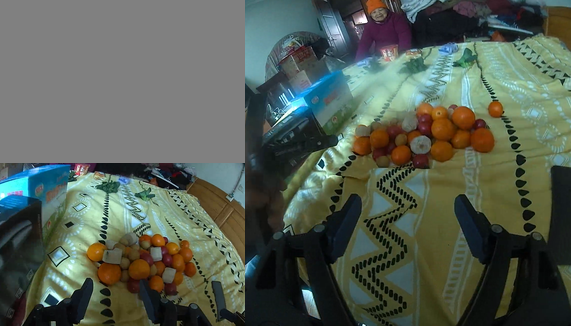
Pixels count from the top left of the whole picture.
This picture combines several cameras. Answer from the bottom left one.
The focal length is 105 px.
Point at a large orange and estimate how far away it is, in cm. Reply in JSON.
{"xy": [109, 273], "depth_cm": 16.7}
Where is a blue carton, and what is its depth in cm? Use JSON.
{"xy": [50, 189], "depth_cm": 12.8}
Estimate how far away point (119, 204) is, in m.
0.372
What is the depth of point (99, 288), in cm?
15.8
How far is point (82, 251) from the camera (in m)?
0.197
